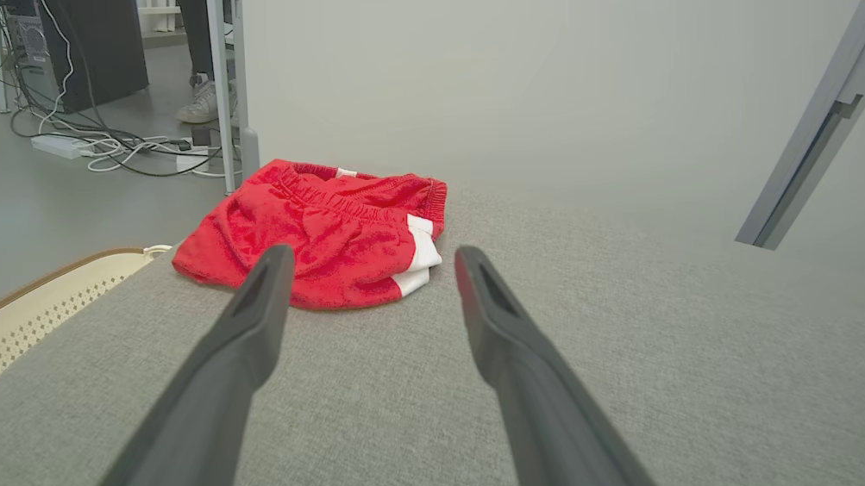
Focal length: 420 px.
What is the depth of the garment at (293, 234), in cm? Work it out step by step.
Real size ≈ 18.3 cm
Opposite edges: (199, 224), (436, 250)
Size in pixels = √((436 − 199)² + (250 − 224)²) = 238 px
Distance = focal length × real size ÷ size in pixels = 420 × 18.3 ÷ 238 = 32.3 cm
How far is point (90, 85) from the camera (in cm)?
179.6
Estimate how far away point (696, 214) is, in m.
0.690
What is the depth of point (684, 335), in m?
0.281
